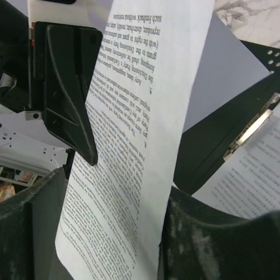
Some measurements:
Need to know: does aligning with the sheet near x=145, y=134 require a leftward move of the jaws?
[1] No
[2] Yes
[1]
